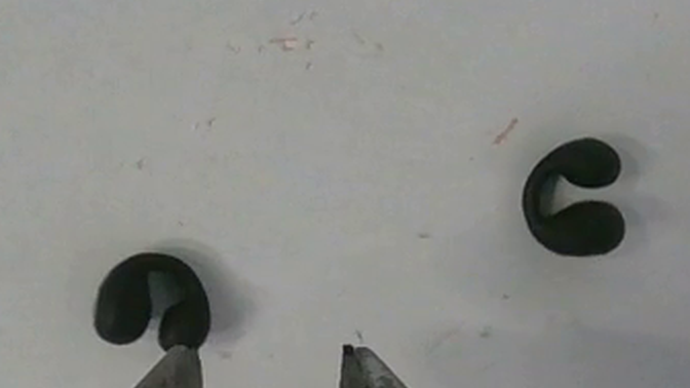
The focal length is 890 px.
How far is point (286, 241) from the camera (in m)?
0.208
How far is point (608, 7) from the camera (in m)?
0.199
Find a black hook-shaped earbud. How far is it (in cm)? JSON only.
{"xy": [582, 230], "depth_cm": 20.3}
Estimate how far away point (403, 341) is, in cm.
21.7
